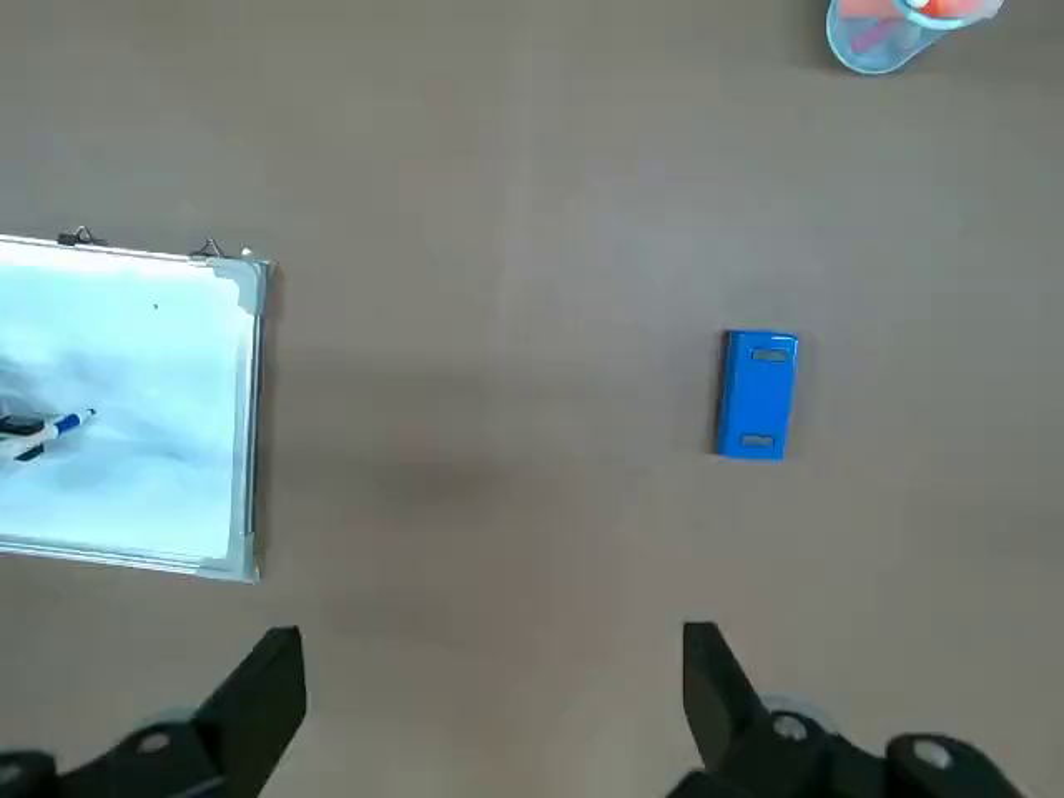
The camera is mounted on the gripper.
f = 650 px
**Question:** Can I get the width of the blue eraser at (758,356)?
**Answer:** 0.056 meters

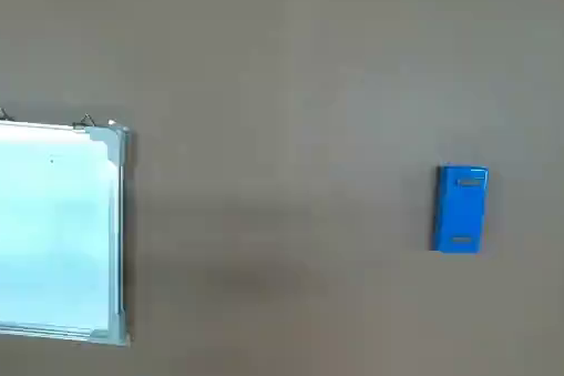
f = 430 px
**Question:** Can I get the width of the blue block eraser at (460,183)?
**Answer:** 0.058 meters

